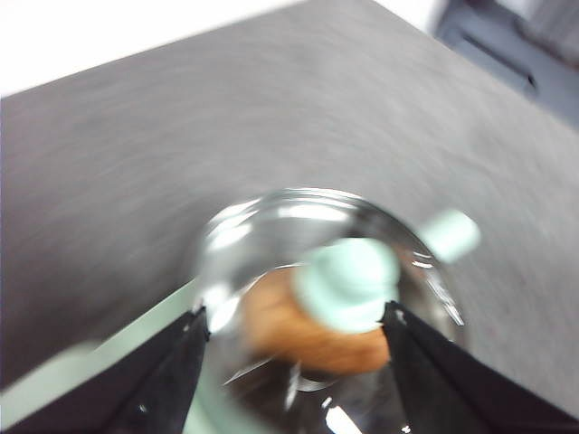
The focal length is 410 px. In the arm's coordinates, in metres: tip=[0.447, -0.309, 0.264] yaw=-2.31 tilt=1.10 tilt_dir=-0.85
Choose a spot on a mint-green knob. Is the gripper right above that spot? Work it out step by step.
Mint-green knob: pixel (346, 279)
Going straight down, the gripper lands at: (258, 413)
Gap right in the picture ≈ 0.031 m
Gap up in the picture ≈ 0.045 m
Picture right, in the arm's axes = (cos(yaw), sin(yaw)) = (cos(-2.31), sin(-2.31)) = (-0.674, -0.739)
Picture up, in the arm's axes = (-sin(yaw), cos(yaw)) = (0.739, -0.674)
Move = gap right × picture right + gap up × picture up = 0.031 × (-0.674, -0.739) + 0.045 × (0.739, -0.674) = (0.012, -0.053) m
Goal = tip + move = (0.447, -0.309) + (0.012, -0.053) = (0.459, -0.362) m
Length of the move = √(0.012² + (-0.053)²) = 0.054 m
Lined up (within 0.02 m)? 0.054 ≥ 0.02, so no
